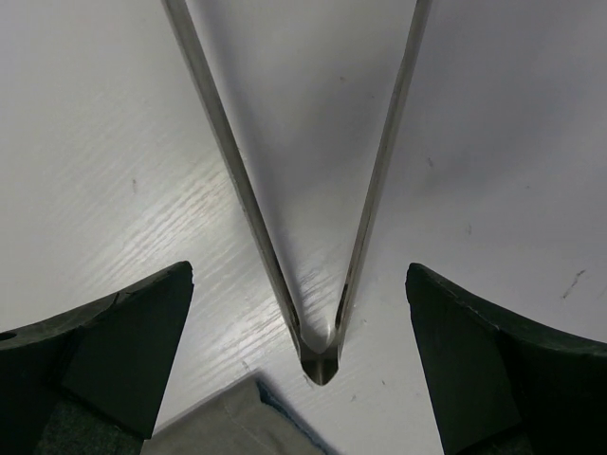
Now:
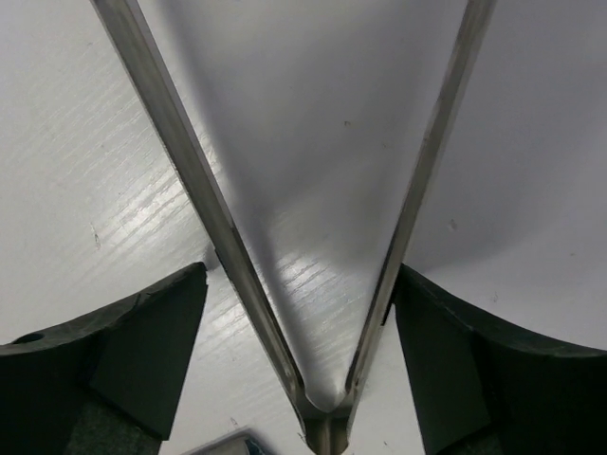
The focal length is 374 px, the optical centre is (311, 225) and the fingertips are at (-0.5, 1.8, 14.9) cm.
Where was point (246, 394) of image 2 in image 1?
[257, 336]
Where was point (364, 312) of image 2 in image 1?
[349, 254]
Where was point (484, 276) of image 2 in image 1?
[458, 210]
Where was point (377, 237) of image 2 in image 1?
[362, 181]
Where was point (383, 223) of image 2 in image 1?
[367, 168]
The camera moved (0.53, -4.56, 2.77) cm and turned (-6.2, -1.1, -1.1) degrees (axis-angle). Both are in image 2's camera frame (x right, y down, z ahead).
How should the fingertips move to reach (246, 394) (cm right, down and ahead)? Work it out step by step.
Same point in image 1: (257, 336)
Lens distortion: small
Without the rotation = (257, 336) rotated by (6.2, 1.1, 1.1) degrees = (264, 292)
Disparity in y = 292 - 394 = -102 px
Pixels from centre = 292 - 225 = 67 px
Depth = (focal length * move down - pixels from centre * move ahead) / disparity = (374 * (-4.56) - 67 * 2.77) / (-102) = (-1705.44 - 185.59) / (-102) = -1891.03 / (-102) = 18.5 cm
Right of the camera = (x - centre x) * depth / focal length = (246 - 311) * 18.5 / 374 = -3.2 cm
Down from the camera = (y - centre y) * depth / focal length = (394 - 225) * 18.5 / 374 = 8.4 cm
From the fingertips = (right, down, depth) - fingertips = (-3.2, 8.4, 18.5) - (-0.5, 1.8, 14.9) = (-2.7, 6.6, 3.6) cm
Between the fingers? no
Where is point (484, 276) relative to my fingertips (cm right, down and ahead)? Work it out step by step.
Same point in image 1: (458, 210)
Lens distortion: small
Without the rotation = (458, 210) rotated by (6.2, 1.1, 1.1) degrees = (469, 172)
Disparity in y = 172 - 276 = -104 px
Pixels from centre = 172 - 225 = -53 px
Depth = (focal length * move down - pixels from centre * move ahead) / disparity = (374 * (-4.56) - (-53) * 2.77) / (-104) = (-1705.44 - (-146.81)) / (-104) = -1558.63 / (-104) = 15.0 cm
Right of the camera = (x - centre x) * depth / focal length = (484 - 311) * 15.0 / 374 = 6.9 cm
Down from the camera = (y - centre y) * depth / focal length = (276 - 225) * 15.0 / 374 = 2.0 cm
From the fingertips = (right, down, depth) - fingertips = (6.9, 2.0, 15.0) - (-0.5, 1.8, 14.9) = (7.4, 0.2, 0.1) cm
Between the fingers? no
